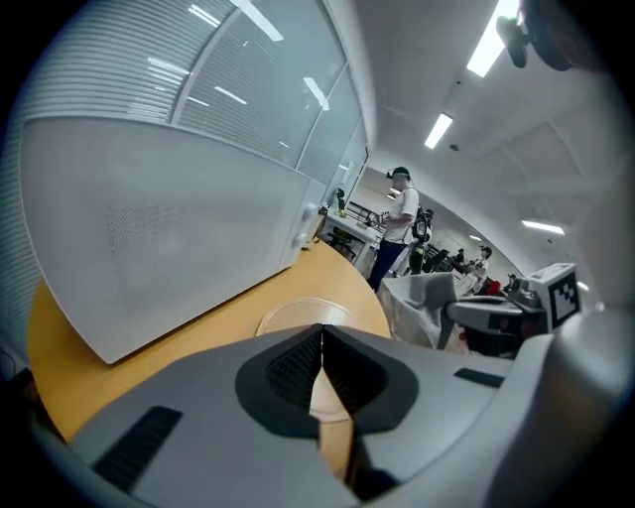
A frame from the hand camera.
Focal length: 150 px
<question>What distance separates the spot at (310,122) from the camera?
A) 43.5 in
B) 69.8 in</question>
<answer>A) 43.5 in</answer>
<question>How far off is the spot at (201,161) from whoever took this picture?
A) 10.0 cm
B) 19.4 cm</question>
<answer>A) 10.0 cm</answer>
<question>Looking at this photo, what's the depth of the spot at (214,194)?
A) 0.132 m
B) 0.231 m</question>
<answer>A) 0.132 m</answer>
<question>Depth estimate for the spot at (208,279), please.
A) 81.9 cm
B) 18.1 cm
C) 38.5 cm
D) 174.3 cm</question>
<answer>B) 18.1 cm</answer>
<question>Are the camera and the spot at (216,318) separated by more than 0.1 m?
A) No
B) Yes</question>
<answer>B) Yes</answer>
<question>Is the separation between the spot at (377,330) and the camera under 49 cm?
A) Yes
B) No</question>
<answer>A) Yes</answer>
